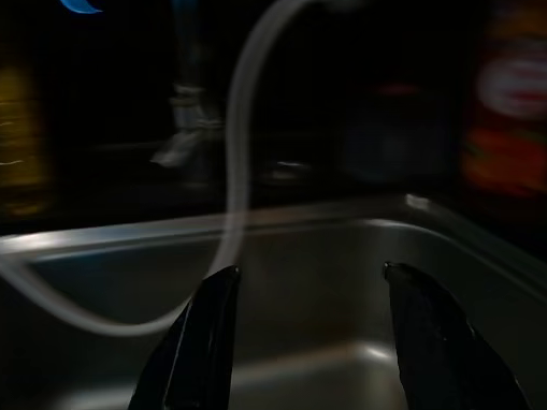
Tell me the distance from the viewpoint to the spot at pixel (509, 135). Answer in inches. Roughly is fine.
Answer: 17 inches
I'd like to know the distance between the spot at pixel (468, 235) and the spot at pixel (441, 368). Answer in inches. Roughly is fine.
Answer: 15 inches
depth of the spot at pixel (441, 368)
Answer in inches. Roughly is fine.
Answer: 3 inches
Which one is deeper in the image, the spot at pixel (386, 382) or the spot at pixel (510, 45)?
Answer: the spot at pixel (386, 382)
Depth to the spot at pixel (185, 229), please. Answer in inches. Roughly is fine.
Answer: 18 inches
What's the distance between the spot at pixel (477, 57) and the spot at pixel (509, 135)? Answer in inches. Roughly is fine.
Answer: 3 inches
How far does the camera sit from the spot at pixel (468, 235)? Answer in inches. Roughly is fine.
Answer: 17 inches
